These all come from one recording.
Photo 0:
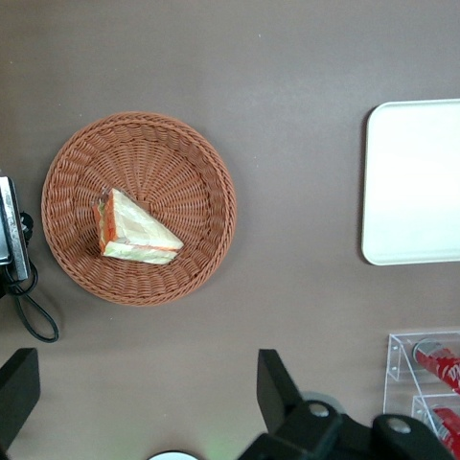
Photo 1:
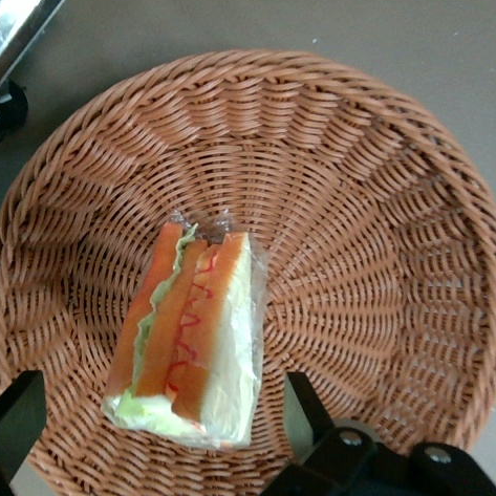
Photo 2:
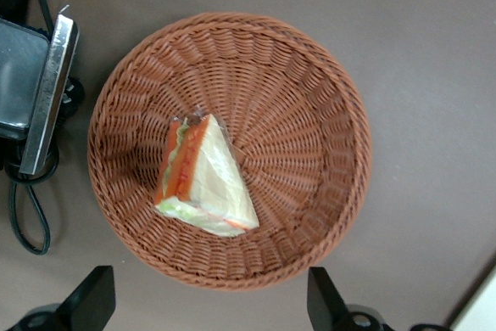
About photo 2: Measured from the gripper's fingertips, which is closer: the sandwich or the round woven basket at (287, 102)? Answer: The sandwich
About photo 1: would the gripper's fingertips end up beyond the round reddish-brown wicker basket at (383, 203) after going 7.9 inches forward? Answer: Yep
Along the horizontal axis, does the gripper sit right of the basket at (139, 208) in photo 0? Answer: Yep
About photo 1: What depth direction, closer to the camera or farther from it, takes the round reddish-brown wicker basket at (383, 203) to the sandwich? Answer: Closer
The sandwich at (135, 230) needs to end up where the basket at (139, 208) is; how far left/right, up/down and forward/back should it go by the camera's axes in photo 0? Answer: Right by 0.0 inches; up by 1.3 inches; forward by 1.6 inches
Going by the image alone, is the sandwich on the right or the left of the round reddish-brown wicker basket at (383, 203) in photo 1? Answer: Left
